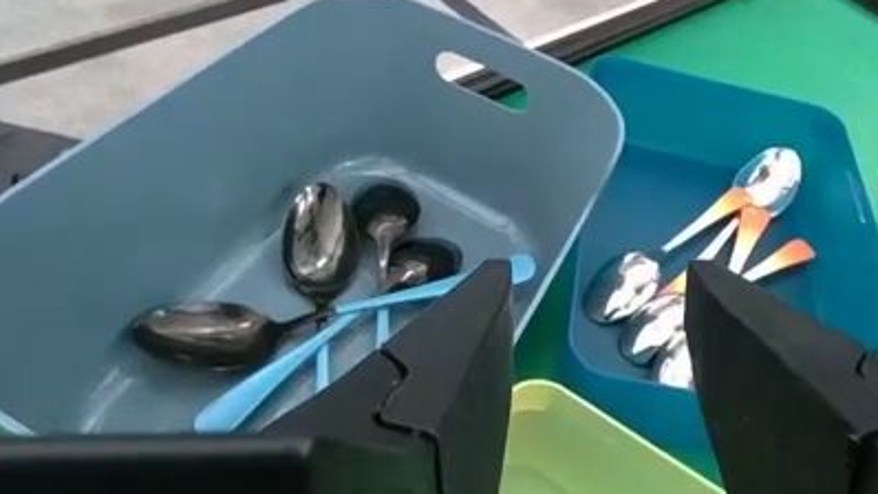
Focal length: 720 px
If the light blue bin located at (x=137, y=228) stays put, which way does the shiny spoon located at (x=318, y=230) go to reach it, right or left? Left
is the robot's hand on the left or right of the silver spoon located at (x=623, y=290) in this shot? Left
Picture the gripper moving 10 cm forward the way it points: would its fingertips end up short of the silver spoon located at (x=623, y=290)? Yes
